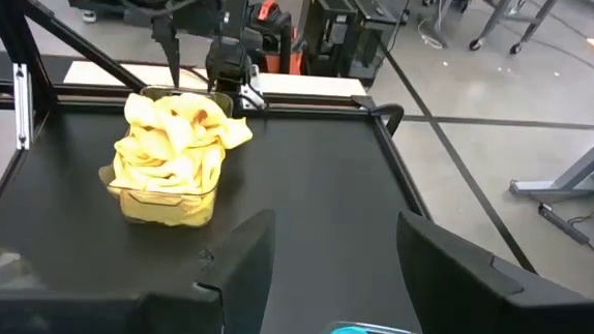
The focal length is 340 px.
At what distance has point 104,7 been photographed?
2391mm

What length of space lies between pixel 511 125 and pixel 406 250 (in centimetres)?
305.1

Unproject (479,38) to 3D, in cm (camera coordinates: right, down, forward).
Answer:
(196.1, -137.8, 349.9)

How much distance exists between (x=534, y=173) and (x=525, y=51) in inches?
89.76

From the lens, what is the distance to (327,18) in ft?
7.255

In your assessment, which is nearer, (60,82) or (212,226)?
(212,226)

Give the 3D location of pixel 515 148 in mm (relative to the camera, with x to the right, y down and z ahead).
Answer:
(1618, -138, 2408)

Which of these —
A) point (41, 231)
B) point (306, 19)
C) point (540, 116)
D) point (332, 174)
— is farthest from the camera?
point (540, 116)

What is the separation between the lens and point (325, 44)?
2356 millimetres

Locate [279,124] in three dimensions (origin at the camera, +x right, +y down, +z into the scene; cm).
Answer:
(-4.0, -10.1, 79.7)

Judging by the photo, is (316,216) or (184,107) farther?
(316,216)

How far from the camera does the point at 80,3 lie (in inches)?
92.56

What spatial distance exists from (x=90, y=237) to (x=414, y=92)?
262.4 cm

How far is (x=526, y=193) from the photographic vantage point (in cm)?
204.8

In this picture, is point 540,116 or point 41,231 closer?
point 41,231

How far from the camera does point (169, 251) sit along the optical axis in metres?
0.534

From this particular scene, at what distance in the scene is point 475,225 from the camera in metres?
1.825

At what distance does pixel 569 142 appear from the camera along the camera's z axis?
259.3cm

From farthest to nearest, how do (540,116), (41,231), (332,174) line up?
(540,116) → (332,174) → (41,231)

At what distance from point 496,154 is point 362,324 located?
226.2 centimetres

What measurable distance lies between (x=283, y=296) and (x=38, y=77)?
0.605 m

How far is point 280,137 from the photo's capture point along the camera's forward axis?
765 mm

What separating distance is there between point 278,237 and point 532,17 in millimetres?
4446
